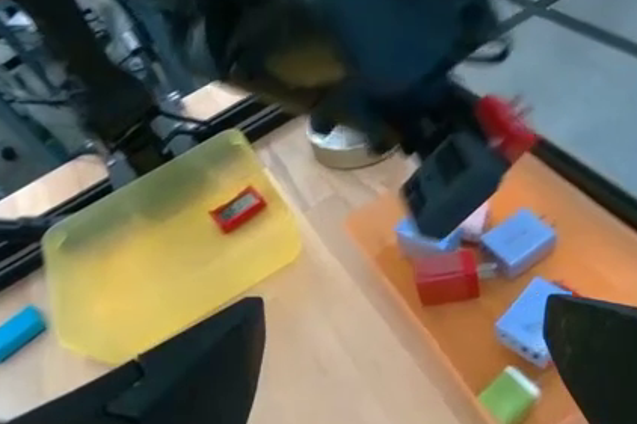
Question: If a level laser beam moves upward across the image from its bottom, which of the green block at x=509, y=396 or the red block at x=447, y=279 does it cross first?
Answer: The green block

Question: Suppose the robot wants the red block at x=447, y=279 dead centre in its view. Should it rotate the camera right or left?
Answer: Right

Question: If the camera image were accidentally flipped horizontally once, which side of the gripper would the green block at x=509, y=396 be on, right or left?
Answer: Left

